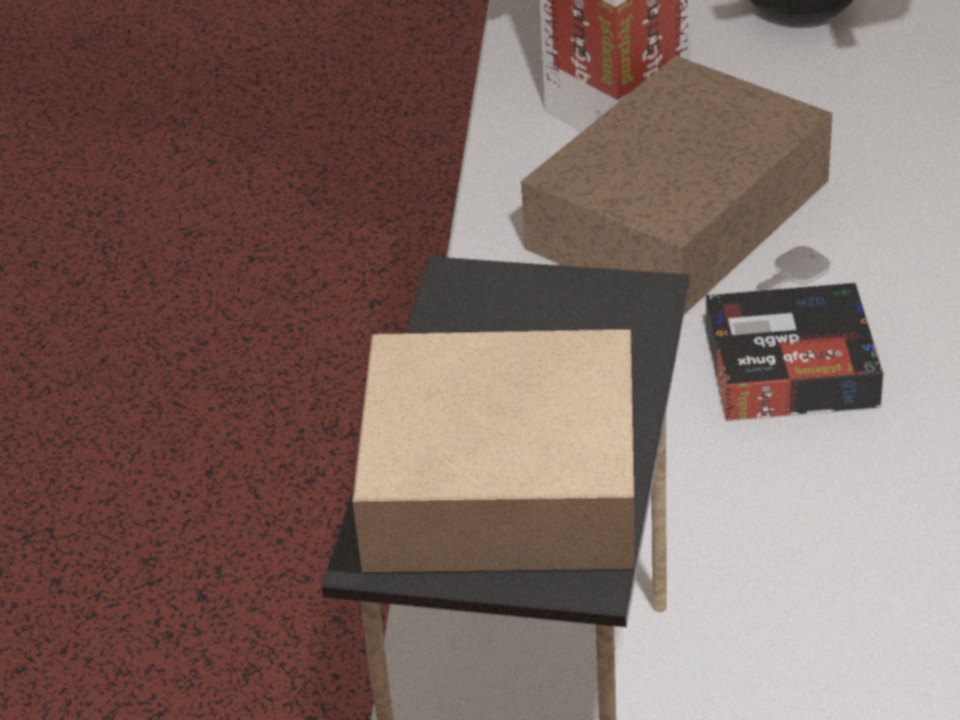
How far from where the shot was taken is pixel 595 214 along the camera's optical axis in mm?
1236

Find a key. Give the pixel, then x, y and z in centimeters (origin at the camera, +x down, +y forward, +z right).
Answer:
(797, 268), at (-5.2, 126.1, 18.2)

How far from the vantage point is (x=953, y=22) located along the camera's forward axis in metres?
1.452

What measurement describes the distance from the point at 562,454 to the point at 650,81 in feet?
1.810

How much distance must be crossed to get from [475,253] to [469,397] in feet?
1.484

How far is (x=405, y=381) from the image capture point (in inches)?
33.80

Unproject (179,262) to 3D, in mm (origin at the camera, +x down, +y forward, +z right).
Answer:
(-102, 2305, -314)

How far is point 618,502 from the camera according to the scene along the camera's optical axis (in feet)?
2.644

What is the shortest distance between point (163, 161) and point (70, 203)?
4.63 inches

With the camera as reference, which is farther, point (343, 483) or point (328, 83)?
point (328, 83)

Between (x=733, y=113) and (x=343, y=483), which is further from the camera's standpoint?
(x=343, y=483)

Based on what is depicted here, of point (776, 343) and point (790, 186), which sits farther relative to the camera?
point (790, 186)

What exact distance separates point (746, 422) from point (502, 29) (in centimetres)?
41.8

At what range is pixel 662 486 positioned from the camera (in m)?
1.017

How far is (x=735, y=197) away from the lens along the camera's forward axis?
1.237 m

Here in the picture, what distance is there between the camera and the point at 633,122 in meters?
1.298

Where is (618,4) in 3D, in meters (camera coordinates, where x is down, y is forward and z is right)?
(-0.209, 1.296, 0.081)

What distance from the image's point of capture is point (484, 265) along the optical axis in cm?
97.4
